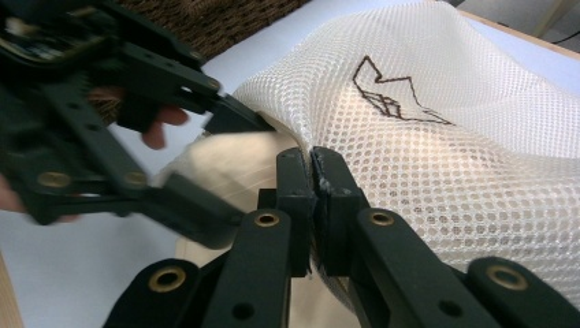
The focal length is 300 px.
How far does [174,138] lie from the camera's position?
0.289 m

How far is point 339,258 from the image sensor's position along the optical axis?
79mm

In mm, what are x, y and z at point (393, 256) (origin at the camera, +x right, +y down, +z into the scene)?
(21, 18, 59)

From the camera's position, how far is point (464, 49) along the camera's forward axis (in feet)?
0.817

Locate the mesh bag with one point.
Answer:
[443, 157]

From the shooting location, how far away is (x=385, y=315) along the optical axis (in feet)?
0.207

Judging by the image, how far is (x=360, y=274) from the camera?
7.1 cm

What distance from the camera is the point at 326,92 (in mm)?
159

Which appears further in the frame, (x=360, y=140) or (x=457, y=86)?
(x=457, y=86)

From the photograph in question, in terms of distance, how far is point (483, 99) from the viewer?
24.7 centimetres

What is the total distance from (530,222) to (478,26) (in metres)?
0.306

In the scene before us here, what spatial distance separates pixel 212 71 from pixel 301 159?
0.275 m

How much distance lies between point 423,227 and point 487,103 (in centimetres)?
19.5

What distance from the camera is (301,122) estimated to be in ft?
0.403

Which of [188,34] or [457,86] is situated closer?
[457,86]

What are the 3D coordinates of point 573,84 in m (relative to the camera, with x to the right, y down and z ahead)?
(0.257, -0.072, 0.267)

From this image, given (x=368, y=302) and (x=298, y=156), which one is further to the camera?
(x=298, y=156)

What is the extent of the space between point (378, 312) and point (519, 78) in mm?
280
